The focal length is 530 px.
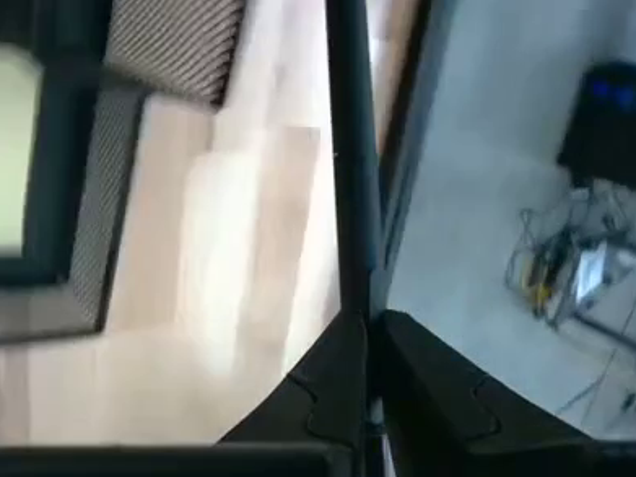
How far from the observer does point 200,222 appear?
0.940ft

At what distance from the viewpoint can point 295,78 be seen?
0.287 meters

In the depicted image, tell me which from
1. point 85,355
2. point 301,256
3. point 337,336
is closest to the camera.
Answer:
point 337,336

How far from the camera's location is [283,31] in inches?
10.67

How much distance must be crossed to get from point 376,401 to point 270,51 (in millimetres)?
217

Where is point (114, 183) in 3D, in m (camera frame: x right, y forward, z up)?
(-0.084, 0.221, 0.023)

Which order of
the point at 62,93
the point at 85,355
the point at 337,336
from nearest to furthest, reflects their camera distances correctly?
1. the point at 337,336
2. the point at 62,93
3. the point at 85,355

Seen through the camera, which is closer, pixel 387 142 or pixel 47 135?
pixel 47 135

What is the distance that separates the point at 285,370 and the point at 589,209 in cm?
211.6

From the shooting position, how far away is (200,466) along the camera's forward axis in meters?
0.035

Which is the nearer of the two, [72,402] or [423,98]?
[72,402]

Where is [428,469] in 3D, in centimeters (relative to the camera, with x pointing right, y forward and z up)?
(1.5, 7.1, -3.2)

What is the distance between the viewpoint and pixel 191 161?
0.880 ft

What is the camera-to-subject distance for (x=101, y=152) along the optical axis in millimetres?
226

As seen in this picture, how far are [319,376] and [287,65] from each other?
0.768 feet

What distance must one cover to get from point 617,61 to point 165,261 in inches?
82.51

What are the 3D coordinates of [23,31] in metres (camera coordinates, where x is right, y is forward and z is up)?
(-0.100, 0.182, 0.070)

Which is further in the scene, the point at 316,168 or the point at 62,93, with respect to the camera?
the point at 316,168

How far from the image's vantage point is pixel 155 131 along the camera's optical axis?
250 mm

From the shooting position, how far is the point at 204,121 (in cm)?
26.3

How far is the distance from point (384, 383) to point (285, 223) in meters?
0.239

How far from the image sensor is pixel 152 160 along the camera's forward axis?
25.4 centimetres

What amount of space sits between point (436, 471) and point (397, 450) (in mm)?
20
